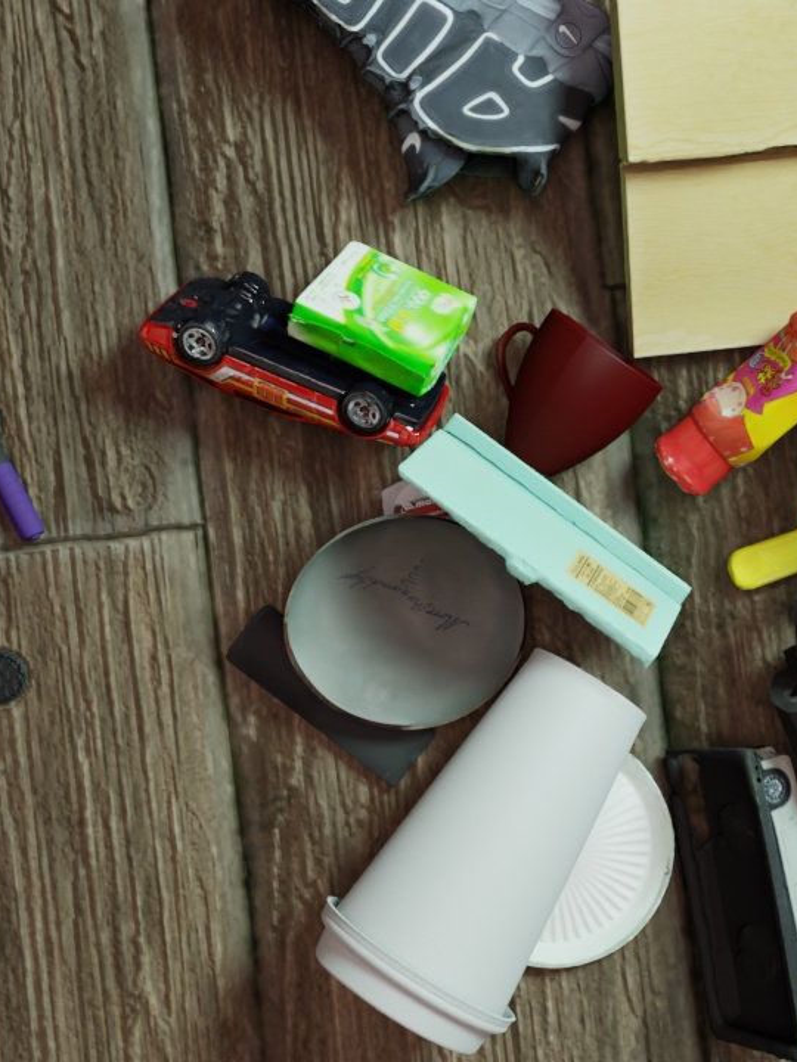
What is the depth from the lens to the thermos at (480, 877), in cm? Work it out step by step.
Edge pixels: (606, 685), (385, 1015)
Physical size parallel to the image plane: about 24.0 cm
Apparent size = sqrt((606 - 385)^2 + (1015 - 685)^2) = 397 px
Focal length: about 1350 px
Distance from the camera = focal length * physical size / apparent size = 1350 * 24.0 / 397 = 81.6 cm
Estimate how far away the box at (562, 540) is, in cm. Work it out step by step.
Edge pixels: (418, 446), (669, 634)
Physical size parallel to the image plane: about 19.3 cm
Apparent size = sqrt((669 - 418)^2 + (634 - 446)^2) = 314 px
Distance from the camera = focal length * physical size / apparent size = 1350 * 19.3 / 314 = 83.0 cm
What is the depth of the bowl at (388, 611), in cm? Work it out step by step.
Edge pixels: (283, 620), (525, 620)
Physical size parallel to the image plane: about 15.2 cm
Apparent size = 525 - 283 = 242 px
Distance from the camera = focal length * physical size / apparent size = 1350 * 15.2 / 242 = 84.8 cm
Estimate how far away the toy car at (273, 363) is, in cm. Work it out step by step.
Edge pixels: (165, 299), (432, 431)
Physical size parallel to the image plane: about 18.9 cm
Apparent size = sqrt((432 - 165)^2 + (431 - 299)^2) = 298 px
Distance from the camera = focal length * physical size / apparent size = 1350 * 18.9 / 298 = 85.6 cm
